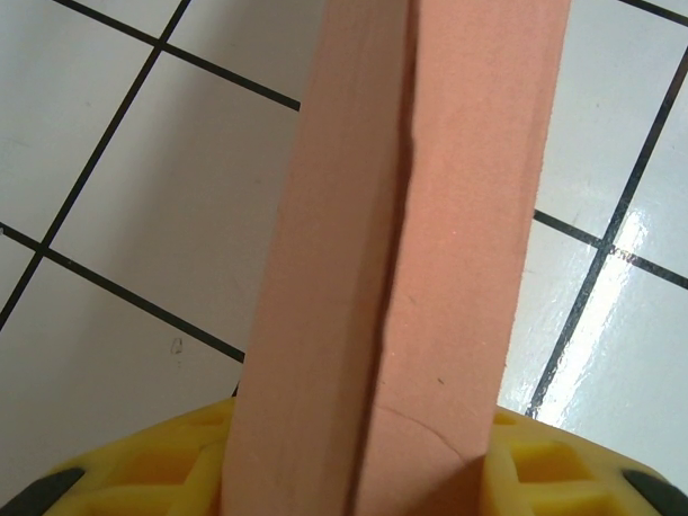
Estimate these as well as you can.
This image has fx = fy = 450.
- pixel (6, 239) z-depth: 18cm
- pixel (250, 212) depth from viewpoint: 18cm
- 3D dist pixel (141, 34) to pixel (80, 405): 16cm
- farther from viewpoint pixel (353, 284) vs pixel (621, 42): pixel (621, 42)
